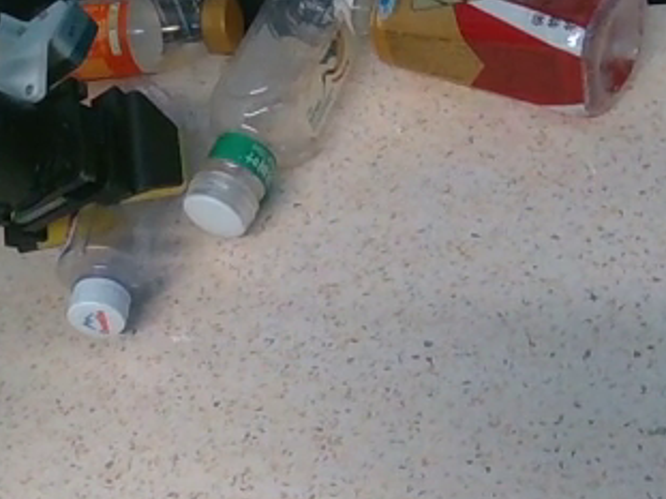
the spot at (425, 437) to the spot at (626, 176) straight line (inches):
6.8
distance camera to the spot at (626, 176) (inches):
17.4
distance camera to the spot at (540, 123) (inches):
19.1
